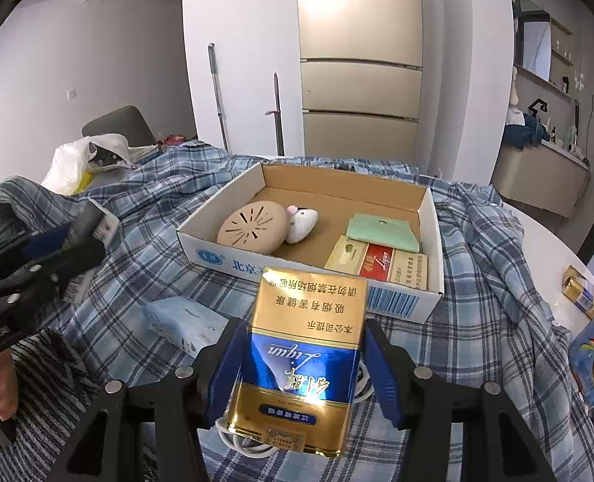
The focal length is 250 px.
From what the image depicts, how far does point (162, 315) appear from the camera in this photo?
0.157 metres

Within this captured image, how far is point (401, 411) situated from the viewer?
5.8cm

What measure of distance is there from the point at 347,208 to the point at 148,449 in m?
0.328

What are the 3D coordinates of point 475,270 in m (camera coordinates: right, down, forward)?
(0.189, 0.028, 0.218)

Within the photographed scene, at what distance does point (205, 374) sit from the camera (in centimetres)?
7.2

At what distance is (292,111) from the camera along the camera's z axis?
1.508 meters

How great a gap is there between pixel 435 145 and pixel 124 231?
1.670m

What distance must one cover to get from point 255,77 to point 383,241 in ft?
5.365

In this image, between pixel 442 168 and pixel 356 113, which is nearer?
pixel 356 113

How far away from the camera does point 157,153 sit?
56.2cm

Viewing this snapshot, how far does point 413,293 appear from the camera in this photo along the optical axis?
6.53 inches

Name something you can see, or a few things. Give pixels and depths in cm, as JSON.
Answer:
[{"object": "cardboard box", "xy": [431, 239], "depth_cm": 22.7}]

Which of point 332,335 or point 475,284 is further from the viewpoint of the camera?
point 475,284

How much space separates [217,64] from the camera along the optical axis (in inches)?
53.80

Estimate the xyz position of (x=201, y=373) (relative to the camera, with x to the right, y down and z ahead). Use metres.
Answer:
(-0.033, 0.044, 0.073)

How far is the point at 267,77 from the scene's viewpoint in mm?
1386

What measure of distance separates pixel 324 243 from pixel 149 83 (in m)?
3.277

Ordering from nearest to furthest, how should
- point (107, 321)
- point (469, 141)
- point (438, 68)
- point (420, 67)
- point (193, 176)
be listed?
point (107, 321) < point (193, 176) < point (420, 67) < point (469, 141) < point (438, 68)
